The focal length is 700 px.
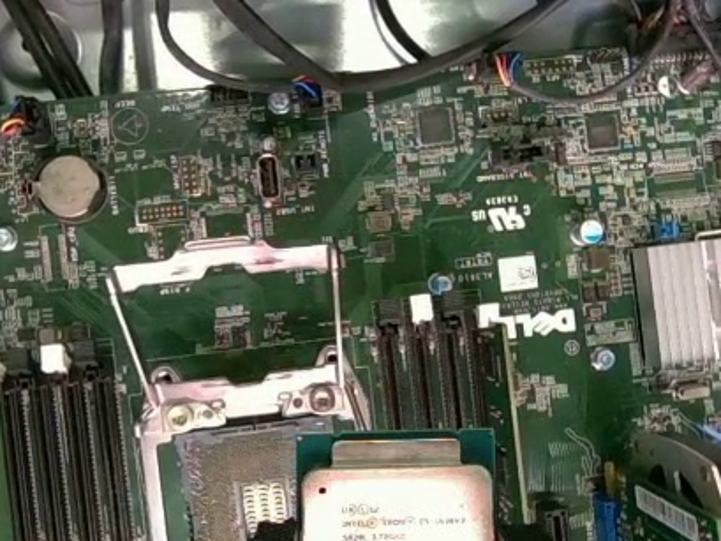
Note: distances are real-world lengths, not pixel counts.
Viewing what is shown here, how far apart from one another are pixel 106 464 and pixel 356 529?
11.2cm

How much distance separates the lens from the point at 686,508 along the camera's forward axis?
183mm

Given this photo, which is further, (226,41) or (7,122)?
(226,41)

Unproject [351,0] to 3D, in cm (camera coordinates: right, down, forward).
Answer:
(-0.3, -9.8, 25.3)

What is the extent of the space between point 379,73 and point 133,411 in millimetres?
138

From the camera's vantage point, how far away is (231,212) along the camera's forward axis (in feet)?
0.77

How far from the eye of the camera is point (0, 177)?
0.23m

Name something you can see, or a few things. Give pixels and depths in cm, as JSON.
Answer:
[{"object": "cpu cover", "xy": [226, 325], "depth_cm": 23.3}]

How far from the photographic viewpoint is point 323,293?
0.24 metres

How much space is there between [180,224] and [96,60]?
7.1cm

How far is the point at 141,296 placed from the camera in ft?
0.76

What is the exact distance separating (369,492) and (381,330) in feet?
0.28

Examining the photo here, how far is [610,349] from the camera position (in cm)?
24.2

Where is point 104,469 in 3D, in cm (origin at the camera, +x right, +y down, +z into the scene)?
(-8.4, 6.5, 22.6)

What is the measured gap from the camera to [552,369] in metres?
0.24

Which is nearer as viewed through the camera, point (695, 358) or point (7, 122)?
point (7, 122)

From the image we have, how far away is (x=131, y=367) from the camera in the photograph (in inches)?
9.06
